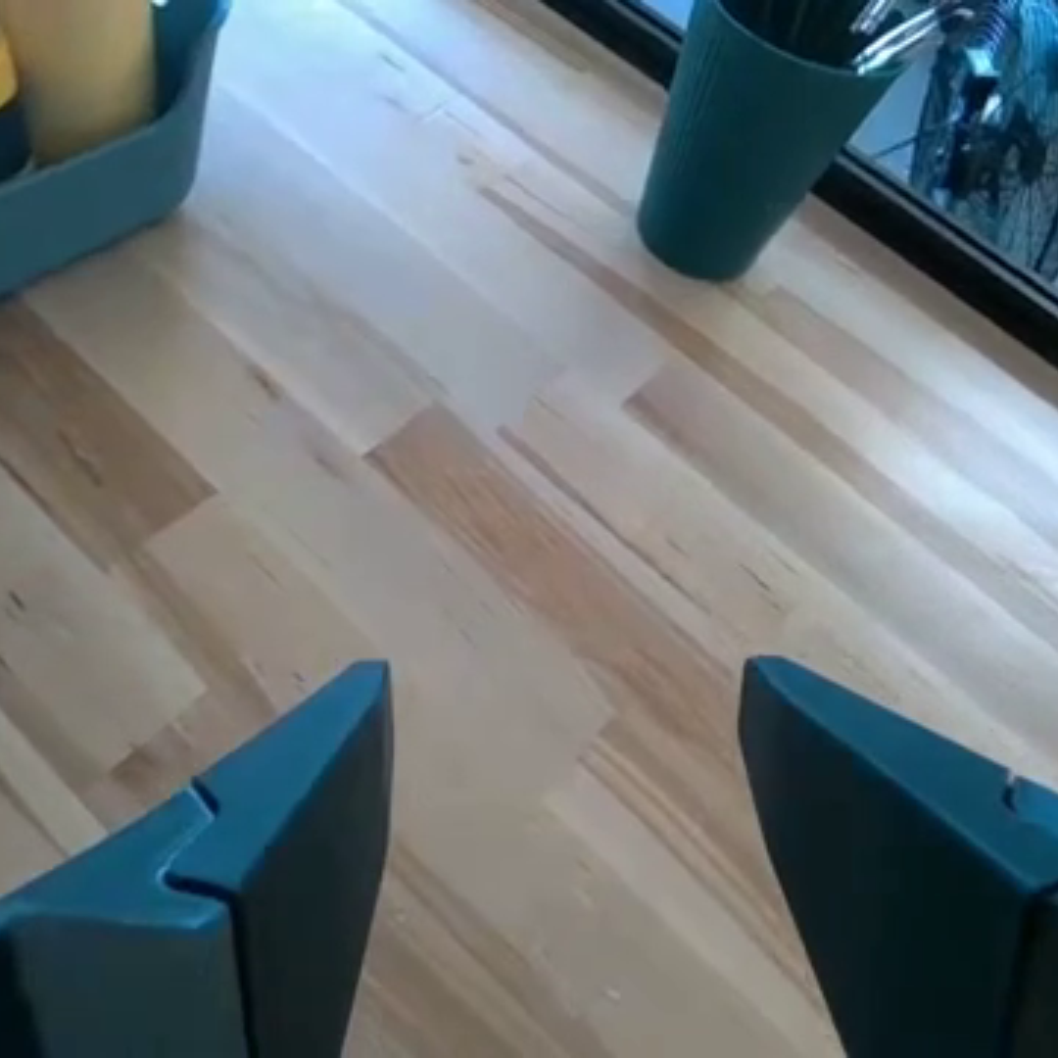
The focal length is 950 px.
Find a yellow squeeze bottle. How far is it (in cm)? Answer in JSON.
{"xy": [86, 60], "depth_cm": 29.0}
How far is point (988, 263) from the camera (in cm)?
42.7
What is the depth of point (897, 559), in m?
0.347
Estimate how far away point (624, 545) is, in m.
0.324
